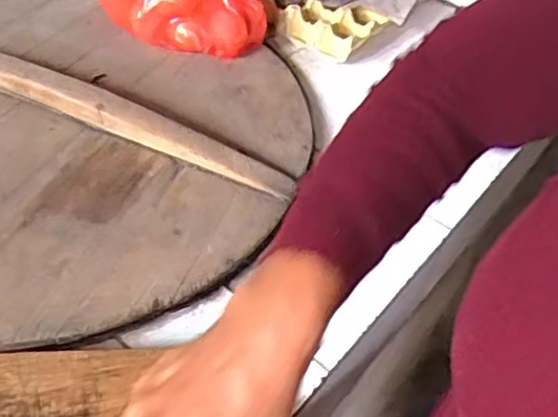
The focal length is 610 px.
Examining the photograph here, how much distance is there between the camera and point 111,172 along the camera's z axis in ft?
1.857

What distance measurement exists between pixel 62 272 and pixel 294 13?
47.6 centimetres

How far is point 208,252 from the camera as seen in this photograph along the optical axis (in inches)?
20.42

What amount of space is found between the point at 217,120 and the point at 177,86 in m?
0.073

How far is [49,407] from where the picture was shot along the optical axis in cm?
41.6

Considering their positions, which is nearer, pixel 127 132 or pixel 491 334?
pixel 491 334

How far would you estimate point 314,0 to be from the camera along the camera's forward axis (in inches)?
32.38

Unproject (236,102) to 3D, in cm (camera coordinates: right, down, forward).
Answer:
(-4.9, -11.9, 67.5)

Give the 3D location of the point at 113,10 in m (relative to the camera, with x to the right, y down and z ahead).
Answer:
(-0.211, -0.252, 0.749)

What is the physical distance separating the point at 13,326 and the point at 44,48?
1.296 feet

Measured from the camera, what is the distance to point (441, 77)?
0.348 metres

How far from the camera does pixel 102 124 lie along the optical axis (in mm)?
597

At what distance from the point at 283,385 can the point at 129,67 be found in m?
0.505

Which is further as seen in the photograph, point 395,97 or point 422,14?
point 422,14

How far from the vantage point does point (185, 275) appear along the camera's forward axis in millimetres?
497

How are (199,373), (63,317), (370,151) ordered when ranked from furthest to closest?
(63,317), (370,151), (199,373)

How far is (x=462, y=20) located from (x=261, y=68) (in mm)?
404

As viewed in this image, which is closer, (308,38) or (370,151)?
(370,151)

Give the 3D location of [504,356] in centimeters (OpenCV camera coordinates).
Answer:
(8.1, 5.3, 23.5)

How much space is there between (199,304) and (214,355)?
216mm

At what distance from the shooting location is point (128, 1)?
2.295 ft

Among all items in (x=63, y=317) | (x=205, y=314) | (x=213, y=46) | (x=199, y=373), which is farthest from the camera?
(x=213, y=46)

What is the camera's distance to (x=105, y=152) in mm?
591
